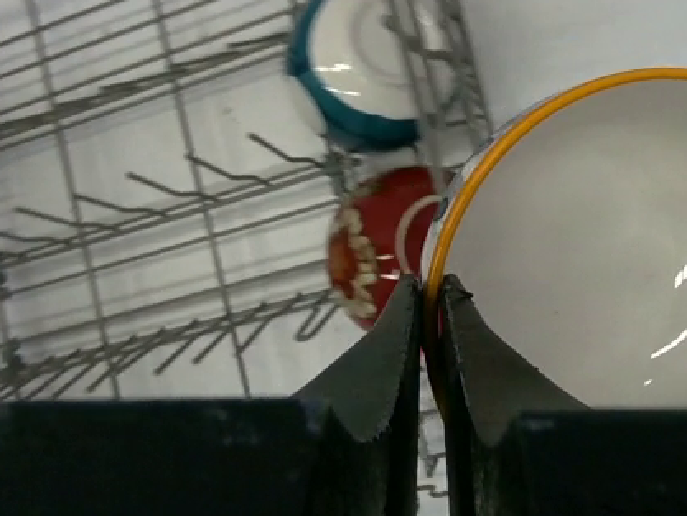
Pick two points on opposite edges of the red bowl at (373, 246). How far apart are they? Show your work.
Real size ≈ 9.1 cm
Edges: (356, 321), (395, 170)
Apparent size = √((395 - 356)² + (321 - 170)²) = 156 px
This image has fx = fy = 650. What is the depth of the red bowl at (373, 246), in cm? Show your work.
Distance from the camera = focal length · real size / apparent size = 650 · 9.1 / 156 = 37.9 cm
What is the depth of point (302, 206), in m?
0.500
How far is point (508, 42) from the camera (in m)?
0.477
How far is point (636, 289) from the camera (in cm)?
18.3
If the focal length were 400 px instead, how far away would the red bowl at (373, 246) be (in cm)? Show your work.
Distance from the camera = focal length · real size / apparent size = 400 · 9.1 / 156 = 23.3 cm
